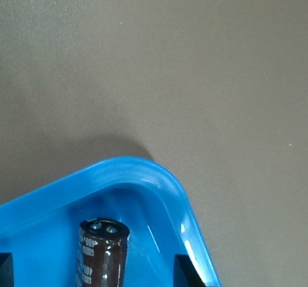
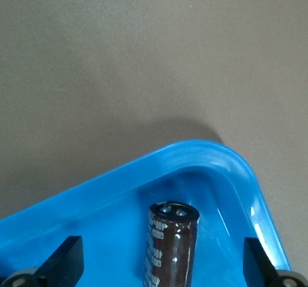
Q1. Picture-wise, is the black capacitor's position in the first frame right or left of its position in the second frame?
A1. left

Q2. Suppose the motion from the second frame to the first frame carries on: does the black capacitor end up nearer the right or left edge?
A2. left

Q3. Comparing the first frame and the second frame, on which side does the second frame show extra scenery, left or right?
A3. left

